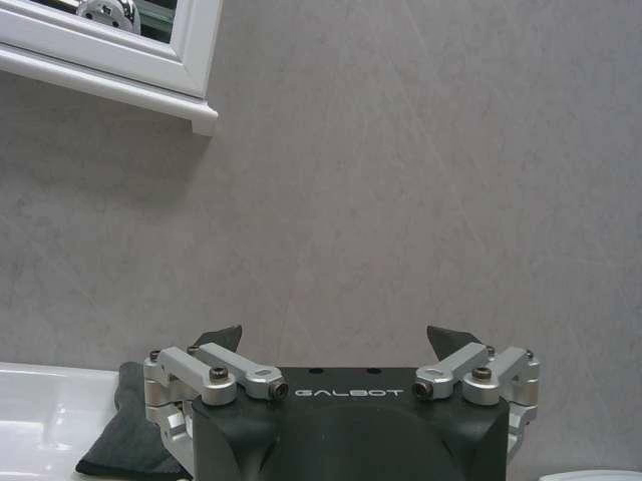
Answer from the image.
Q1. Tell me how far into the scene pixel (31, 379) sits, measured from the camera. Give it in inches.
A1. 19.6 inches

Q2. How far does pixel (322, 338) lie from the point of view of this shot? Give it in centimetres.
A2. 62.8 centimetres

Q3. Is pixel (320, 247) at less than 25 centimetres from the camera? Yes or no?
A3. No

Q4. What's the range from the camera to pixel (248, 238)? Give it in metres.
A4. 0.583 metres

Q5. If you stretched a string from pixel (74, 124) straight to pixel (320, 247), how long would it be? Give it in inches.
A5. 14.9 inches

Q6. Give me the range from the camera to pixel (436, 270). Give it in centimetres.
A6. 67.3 centimetres

